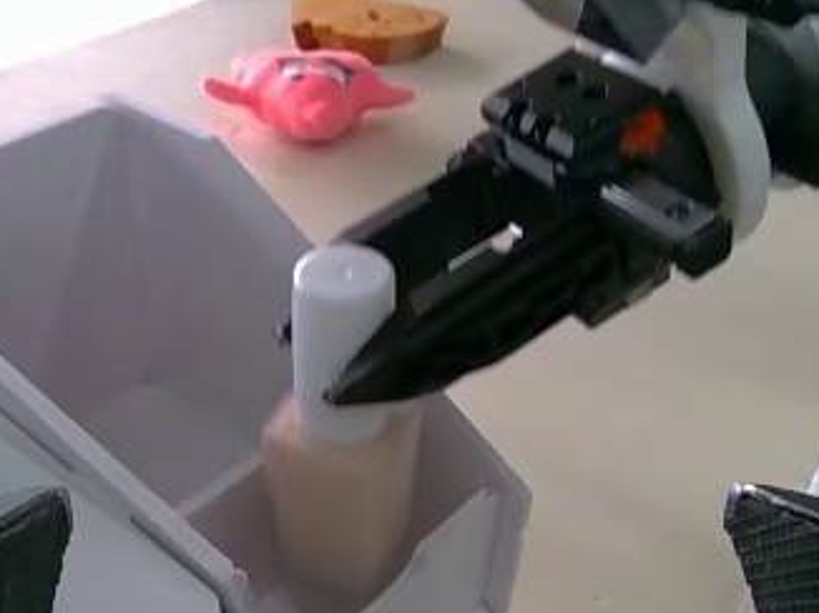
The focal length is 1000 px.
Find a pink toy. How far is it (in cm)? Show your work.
Position in the image: (307, 94)
Edges: (214, 96), (413, 96)
Apparent size = 413 − 214 = 199 px
Actual size ≈ 12.2 cm
Depth = focal length × actual size ÷ apparent size = 1000 × 12.2 ÷ 199 = 61.3 cm
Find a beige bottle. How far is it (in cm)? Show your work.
Position in the image: (337, 463)
Edges: (276, 415), (419, 426)
Apparent size = √((419 − 276)² + (426 − 415)²) = 143 px
Actual size ≈ 3.9 cm
Depth = focal length × actual size ÷ apparent size = 1000 × 3.9 ÷ 143 = 27.3 cm
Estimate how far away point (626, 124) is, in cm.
23.5
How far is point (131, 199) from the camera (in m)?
0.340
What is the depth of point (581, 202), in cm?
24.1
